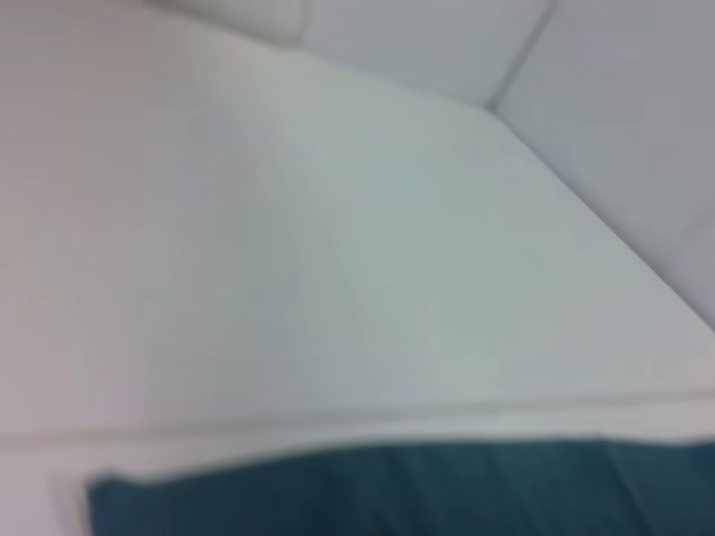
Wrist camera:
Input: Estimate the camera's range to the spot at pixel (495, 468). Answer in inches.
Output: 17.5
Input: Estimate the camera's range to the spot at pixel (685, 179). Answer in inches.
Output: 34.9
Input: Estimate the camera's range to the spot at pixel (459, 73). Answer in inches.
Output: 41.3
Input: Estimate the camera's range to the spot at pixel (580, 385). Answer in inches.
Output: 22.8
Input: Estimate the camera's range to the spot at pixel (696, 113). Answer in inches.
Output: 34.6
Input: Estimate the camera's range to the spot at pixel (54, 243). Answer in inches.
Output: 16.6
